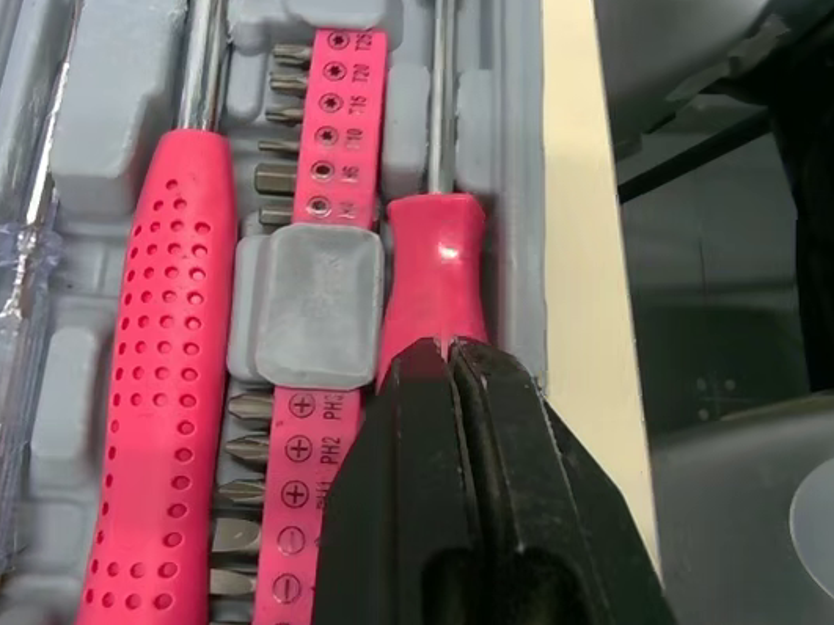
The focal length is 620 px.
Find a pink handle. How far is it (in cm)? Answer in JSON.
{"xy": [142, 617], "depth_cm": 9.8}
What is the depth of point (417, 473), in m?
0.06
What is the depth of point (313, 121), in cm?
12.4
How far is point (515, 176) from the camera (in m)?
0.12
